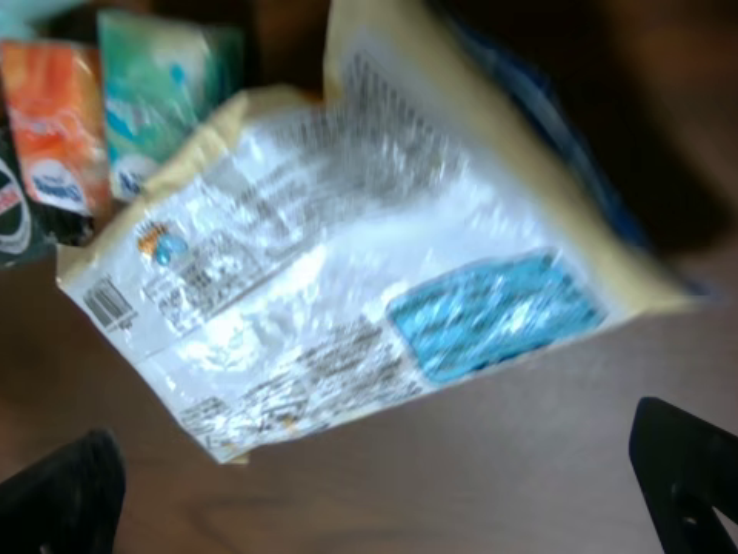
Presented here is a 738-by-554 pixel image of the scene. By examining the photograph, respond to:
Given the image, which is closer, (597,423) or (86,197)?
(597,423)

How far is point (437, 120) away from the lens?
0.128m

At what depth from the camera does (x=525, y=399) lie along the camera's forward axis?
191 mm

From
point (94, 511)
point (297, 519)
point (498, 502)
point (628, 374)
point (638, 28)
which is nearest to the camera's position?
point (94, 511)

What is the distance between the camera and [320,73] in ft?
0.599

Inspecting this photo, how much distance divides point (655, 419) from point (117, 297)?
0.179 m

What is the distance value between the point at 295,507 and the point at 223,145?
20.6cm

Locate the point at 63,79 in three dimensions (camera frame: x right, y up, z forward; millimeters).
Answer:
(-127, 82, 203)

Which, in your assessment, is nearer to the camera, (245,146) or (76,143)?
(245,146)

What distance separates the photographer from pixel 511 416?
0.642 feet

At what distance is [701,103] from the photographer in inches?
5.38

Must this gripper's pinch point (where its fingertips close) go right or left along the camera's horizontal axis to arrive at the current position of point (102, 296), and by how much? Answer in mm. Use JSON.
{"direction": "left", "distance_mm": 102}

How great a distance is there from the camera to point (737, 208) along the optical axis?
0.464ft

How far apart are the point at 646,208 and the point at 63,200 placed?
9.46 inches

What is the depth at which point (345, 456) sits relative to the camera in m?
0.244

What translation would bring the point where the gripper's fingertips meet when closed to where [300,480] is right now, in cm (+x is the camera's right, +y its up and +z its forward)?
(-3.5, -7.4, 17.0)

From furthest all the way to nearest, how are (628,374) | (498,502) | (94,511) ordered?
(498,502) > (628,374) > (94,511)

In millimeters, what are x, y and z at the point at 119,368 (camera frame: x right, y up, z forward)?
(-155, -57, 307)

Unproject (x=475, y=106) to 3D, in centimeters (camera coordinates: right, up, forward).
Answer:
(2.7, 4.3, 12.5)

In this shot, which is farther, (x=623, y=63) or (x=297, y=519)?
(x=297, y=519)

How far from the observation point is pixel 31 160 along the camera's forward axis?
225 millimetres

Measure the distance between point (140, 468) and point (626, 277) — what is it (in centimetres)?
33.0

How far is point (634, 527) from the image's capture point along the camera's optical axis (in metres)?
0.188

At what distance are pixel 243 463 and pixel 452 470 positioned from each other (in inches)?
5.06

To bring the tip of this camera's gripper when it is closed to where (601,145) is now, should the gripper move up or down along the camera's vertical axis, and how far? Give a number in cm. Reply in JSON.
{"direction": "up", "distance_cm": 7.4}

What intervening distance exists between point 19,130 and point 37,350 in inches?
7.28

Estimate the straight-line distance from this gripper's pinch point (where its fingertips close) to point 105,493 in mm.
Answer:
47
